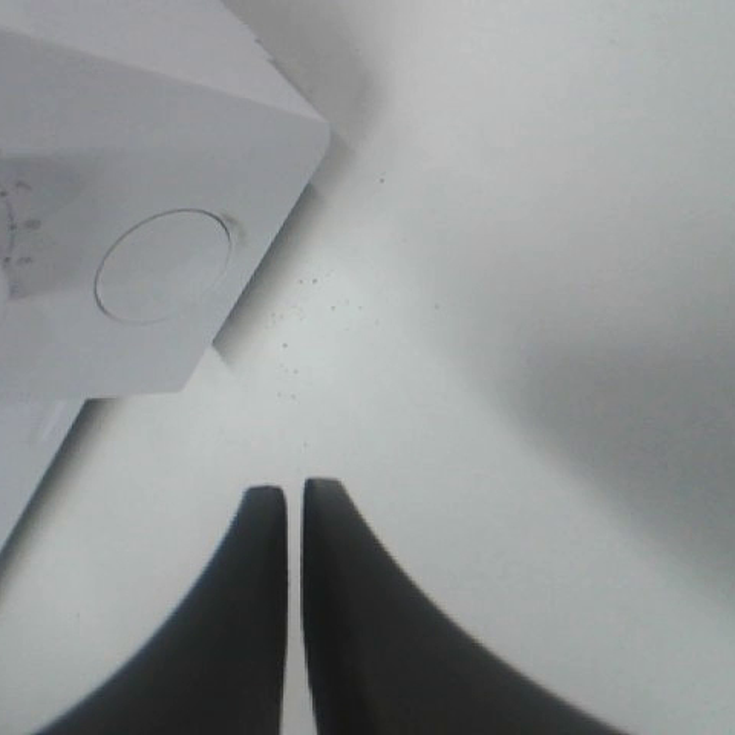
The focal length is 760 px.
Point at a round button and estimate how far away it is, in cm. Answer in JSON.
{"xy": [163, 265], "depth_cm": 17.7}
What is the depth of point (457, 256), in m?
0.18
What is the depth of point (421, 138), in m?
0.18
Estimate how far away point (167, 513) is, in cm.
24.2
